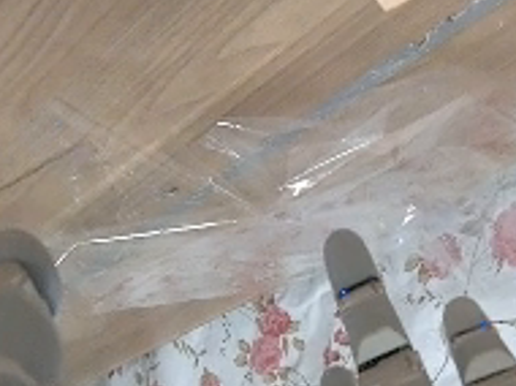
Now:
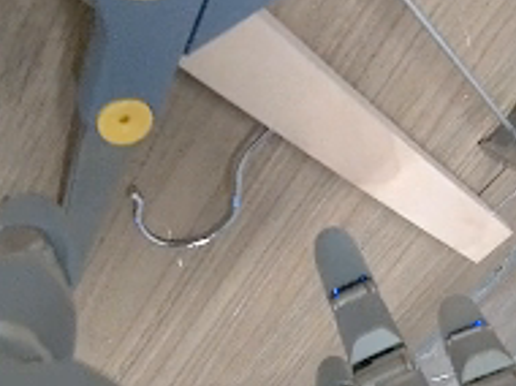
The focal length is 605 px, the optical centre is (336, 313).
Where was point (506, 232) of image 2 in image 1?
out of view
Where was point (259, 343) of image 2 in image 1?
[131, 15]
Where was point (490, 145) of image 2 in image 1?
out of view
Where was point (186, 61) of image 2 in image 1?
out of view
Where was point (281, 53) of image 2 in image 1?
out of view
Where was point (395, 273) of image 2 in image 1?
out of view
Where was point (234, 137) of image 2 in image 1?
out of view
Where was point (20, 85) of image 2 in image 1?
out of view
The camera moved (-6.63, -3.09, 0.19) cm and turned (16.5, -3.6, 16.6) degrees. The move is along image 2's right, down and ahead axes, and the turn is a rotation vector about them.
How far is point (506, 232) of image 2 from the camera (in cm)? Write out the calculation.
Same point in image 1: out of view, so can't triangulate
Estimated depth ~ 35.3 cm
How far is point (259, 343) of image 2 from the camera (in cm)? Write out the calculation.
Same point in image 1: (131, 15)
Lens distortion: small, but non-square pixels can throw off triangulation
Estimated depth ~ 34.8 cm
